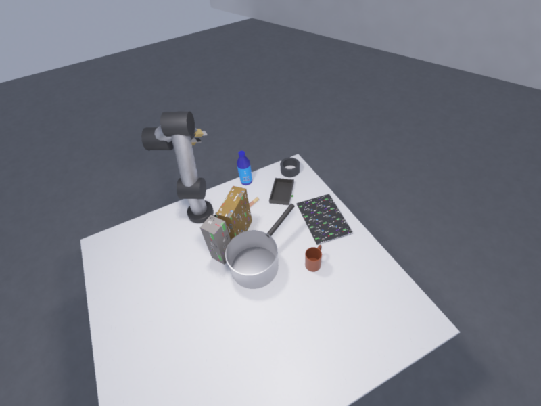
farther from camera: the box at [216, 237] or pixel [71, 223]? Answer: pixel [71, 223]
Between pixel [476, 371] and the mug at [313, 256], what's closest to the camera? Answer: the mug at [313, 256]
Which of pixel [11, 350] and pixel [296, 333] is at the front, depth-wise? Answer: pixel [296, 333]
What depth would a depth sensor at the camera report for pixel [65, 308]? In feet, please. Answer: 6.7 feet
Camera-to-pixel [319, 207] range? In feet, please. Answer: 4.8 feet
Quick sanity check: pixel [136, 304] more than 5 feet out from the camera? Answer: no
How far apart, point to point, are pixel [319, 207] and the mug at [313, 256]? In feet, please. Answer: 0.9 feet
